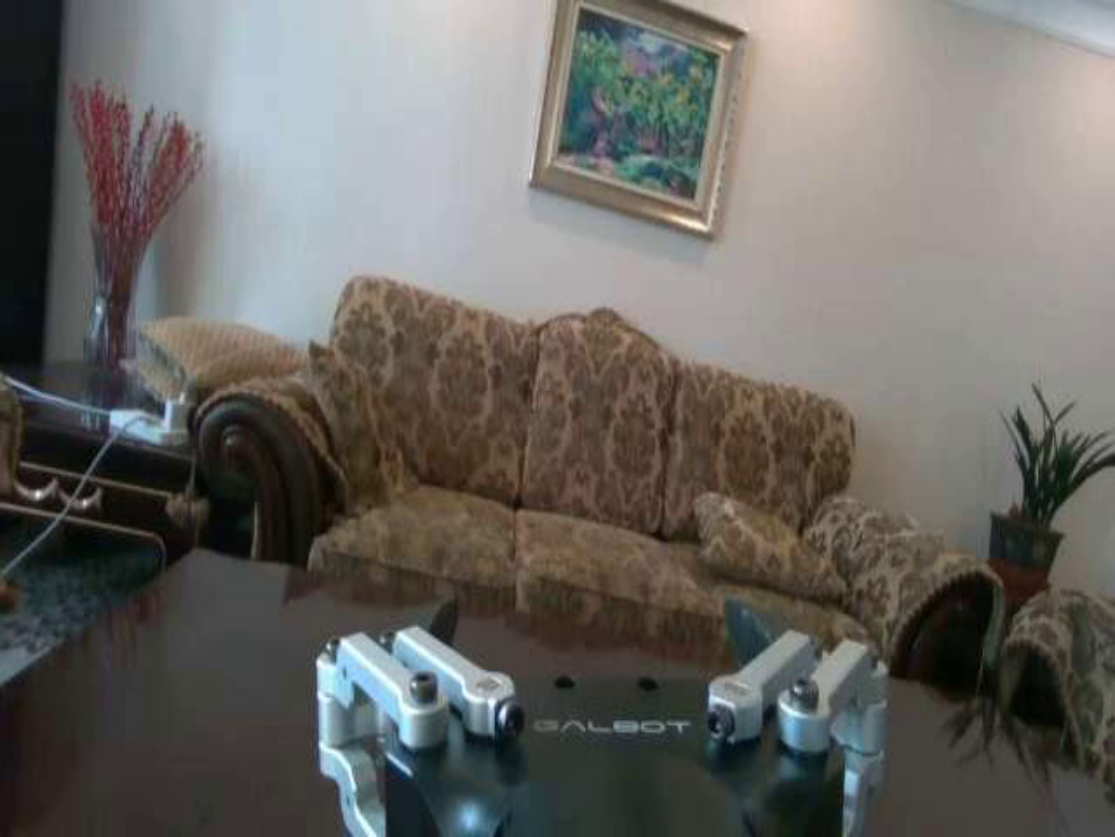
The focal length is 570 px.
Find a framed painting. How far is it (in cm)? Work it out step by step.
Position in the image: (638, 108)
Edges: (544, 98), (733, 126)
Apparent size = √((733 - 544)² + (126 - 98)²) = 191 px
True size ≈ 78.7 cm
Distance from the camera = focal length · true size / apparent size = 570 · 78.7 / 191 = 234.9 cm
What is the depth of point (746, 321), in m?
2.433
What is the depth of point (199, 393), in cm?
168.6
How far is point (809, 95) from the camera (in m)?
2.378
